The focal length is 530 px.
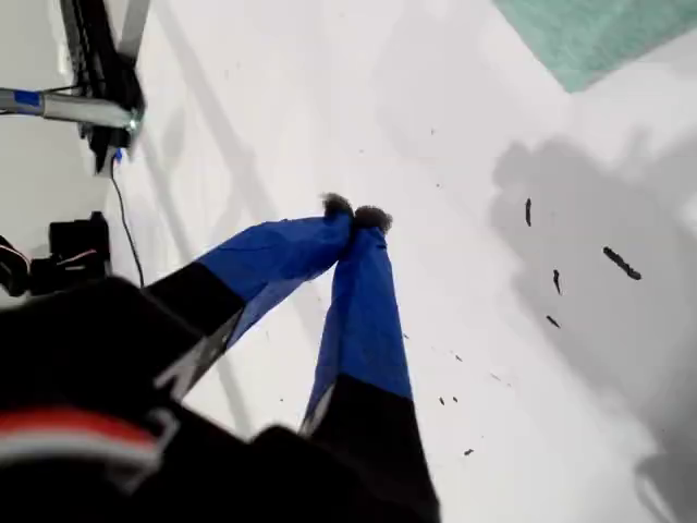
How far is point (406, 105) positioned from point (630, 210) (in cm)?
10.6

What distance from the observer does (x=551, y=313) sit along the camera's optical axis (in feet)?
0.651

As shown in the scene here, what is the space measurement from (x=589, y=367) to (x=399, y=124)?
13.0 cm

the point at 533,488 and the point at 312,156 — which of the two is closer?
the point at 533,488

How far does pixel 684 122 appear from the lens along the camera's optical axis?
16.1cm

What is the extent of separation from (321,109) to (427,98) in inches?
3.24

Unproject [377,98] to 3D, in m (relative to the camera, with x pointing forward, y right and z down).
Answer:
(0.253, 0.015, -0.078)

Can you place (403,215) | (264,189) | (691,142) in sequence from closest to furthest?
(691,142), (403,215), (264,189)

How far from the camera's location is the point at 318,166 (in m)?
0.307

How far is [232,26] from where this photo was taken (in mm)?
387

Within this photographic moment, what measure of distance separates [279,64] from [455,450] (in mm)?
238

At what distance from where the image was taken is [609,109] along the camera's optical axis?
17.7 centimetres

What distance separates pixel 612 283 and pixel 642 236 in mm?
18

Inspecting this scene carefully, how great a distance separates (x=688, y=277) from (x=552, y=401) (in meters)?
0.066

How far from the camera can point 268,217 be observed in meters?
0.364

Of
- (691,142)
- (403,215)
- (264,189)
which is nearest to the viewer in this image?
(691,142)

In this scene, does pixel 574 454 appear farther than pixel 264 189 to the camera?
No

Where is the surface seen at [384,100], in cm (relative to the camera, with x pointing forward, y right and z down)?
(25.0, 1.8, -7.5)

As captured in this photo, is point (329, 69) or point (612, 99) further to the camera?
point (329, 69)

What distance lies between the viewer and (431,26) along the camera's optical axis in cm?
22.4

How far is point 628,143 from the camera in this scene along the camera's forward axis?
0.173m

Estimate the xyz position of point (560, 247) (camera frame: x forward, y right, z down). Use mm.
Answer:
(194, 78, -5)

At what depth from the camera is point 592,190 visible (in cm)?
18.3
